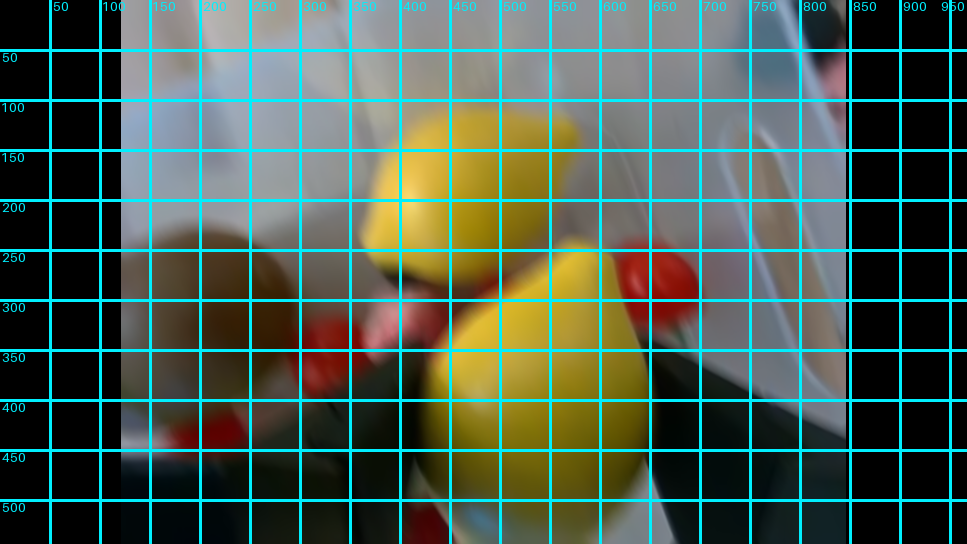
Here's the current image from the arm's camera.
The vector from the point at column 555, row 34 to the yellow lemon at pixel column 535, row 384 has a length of 11 cm.
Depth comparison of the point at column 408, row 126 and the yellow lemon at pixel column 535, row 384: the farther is the point at column 408, row 126.
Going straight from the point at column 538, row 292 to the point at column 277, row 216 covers 10 cm.
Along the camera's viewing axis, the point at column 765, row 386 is 15 cm out.
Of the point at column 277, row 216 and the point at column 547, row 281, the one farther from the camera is the point at column 277, row 216.
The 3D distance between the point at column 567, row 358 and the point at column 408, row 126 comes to 10 cm.
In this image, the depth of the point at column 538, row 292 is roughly 9 cm.
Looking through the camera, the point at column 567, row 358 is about 8 cm away.
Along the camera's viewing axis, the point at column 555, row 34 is 14 cm out.
